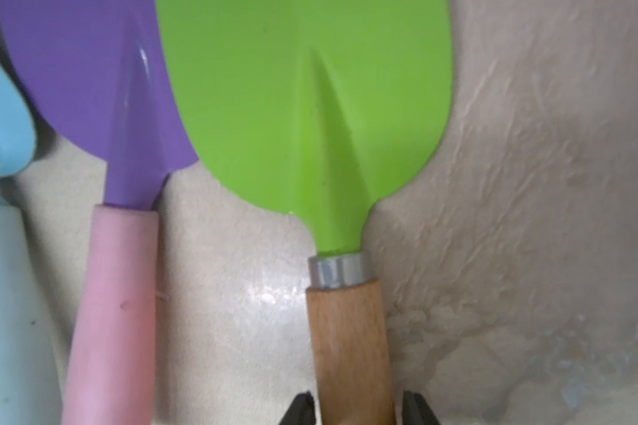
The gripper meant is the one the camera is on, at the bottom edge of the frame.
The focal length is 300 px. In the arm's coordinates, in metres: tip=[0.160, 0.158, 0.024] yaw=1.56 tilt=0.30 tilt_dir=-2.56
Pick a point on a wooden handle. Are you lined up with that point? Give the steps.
Wooden handle: at (351, 362)
Going straight down, the gripper lands at: (358, 414)
Gap right in the picture ≈ 0.000 m
Gap up in the picture ≈ 0.023 m
Picture right, in the arm's axes = (cos(yaw), sin(yaw)) = (cos(1.56), sin(1.56)) = (0.011, 1.000)
Picture up, in the arm's axes = (-sin(yaw), cos(yaw)) = (-1.000, 0.011)
Move = gap right × picture right + gap up × picture up = 0.000 × (0.011, 1.000) + 0.023 × (-1.000, 0.011) = (-0.023, 0.000) m
New position = tip + move = (0.160, 0.158) + (-0.023, 0.000) = (0.137, 0.158) m
Distance to move = √((-0.023)² + 0.000²) = 0.023 m
Lined up (within 0.02 m)? 0.023 ≥ 0.02, so no
